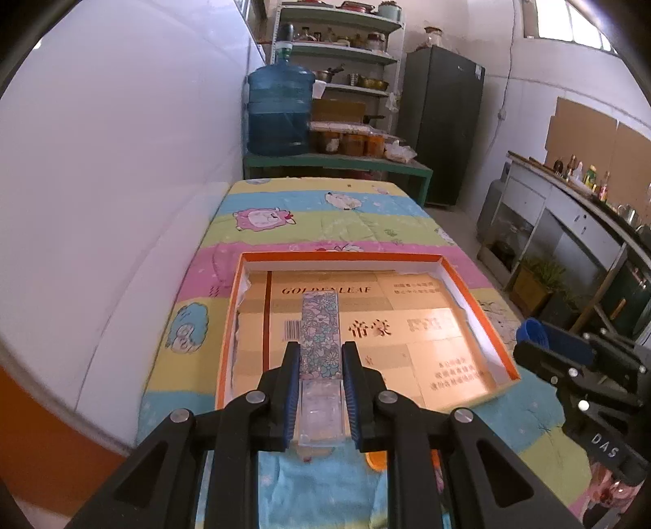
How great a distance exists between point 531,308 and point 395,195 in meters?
1.04

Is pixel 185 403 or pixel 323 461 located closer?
pixel 323 461

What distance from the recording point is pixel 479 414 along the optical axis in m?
0.20

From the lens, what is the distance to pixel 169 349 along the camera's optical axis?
0.23 meters

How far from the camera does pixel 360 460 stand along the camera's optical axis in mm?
167

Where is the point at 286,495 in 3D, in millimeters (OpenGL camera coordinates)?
(-28, -163, -140)

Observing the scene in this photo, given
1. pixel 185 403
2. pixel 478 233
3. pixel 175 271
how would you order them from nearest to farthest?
pixel 185 403, pixel 175 271, pixel 478 233

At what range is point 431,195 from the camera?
6.563ft

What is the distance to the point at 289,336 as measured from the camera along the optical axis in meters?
0.25

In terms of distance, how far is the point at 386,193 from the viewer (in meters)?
0.65

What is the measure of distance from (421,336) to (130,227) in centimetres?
33.9

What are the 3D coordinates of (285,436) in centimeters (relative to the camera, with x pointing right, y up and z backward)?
(-1.1, -4.4, -6.2)

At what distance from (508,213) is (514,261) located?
297 millimetres

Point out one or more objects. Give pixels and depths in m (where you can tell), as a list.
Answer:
- clear floral-patterned box [320,338]
- orange-rimmed tray [434,322]: 0.287 m
- cloth-covered tabletop [358,220]: 0.492 m

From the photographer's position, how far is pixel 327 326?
0.12 m

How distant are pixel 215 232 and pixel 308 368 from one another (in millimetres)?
391

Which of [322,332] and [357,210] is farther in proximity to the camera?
[357,210]

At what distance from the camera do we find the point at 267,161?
34.43 inches
